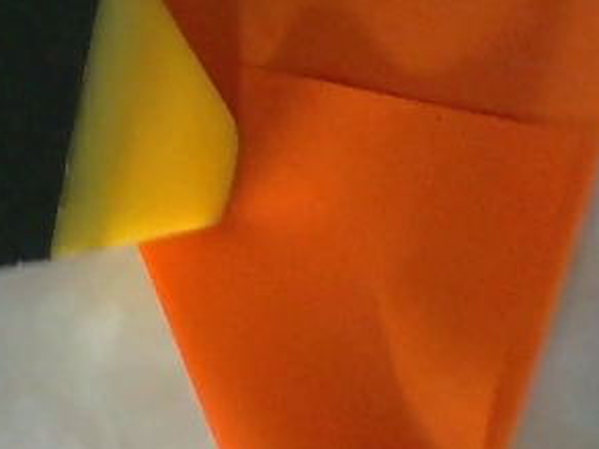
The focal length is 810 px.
- point (329, 353) distance from lens (centimeters): 11.4
- point (552, 249) distance from lens (centimeters): 9.9
- point (83, 384) distance from lens (centimeters): 14.2
- point (306, 337) distance from lens (centimeters): 11.6
- point (403, 357) distance from lens (centimeters): 10.8
- point (42, 355) distance from lens (centimeters): 14.8
